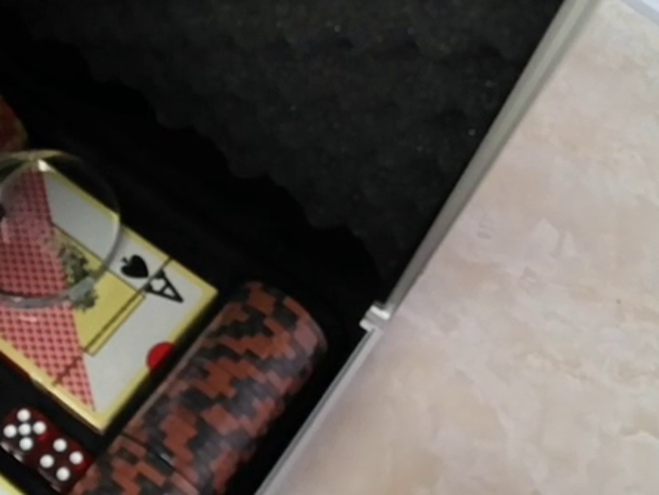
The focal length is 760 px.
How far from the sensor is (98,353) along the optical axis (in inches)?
9.82

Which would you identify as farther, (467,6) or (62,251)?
(62,251)

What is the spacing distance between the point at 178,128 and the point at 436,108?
0.397ft

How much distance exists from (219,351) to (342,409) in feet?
0.219

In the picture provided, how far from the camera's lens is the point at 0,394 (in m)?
0.242

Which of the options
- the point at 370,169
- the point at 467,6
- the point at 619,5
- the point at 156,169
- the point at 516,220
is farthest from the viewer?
the point at 619,5

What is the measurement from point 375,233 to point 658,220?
19.5cm

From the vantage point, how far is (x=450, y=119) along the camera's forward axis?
0.598 feet

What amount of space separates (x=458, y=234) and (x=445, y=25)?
18.4cm

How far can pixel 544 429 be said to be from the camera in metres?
0.299

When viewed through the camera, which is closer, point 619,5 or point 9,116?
point 9,116

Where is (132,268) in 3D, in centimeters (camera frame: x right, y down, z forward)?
(-7.1, 0.8, 26.6)

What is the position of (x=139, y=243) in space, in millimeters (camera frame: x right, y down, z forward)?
(-69, -1, 271)

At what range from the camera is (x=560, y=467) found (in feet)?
0.958

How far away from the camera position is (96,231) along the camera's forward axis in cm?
26.8

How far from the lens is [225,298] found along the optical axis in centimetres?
26.8

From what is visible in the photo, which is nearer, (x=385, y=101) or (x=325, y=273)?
(x=385, y=101)

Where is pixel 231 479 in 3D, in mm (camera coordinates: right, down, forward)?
(-31, 73, 232)

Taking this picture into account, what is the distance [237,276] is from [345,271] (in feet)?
0.126

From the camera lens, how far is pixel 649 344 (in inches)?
13.01

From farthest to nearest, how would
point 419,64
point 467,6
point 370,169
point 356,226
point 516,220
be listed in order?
point 516,220, point 356,226, point 370,169, point 419,64, point 467,6

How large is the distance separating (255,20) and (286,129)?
0.041m

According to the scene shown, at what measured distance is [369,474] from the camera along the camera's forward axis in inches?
10.83
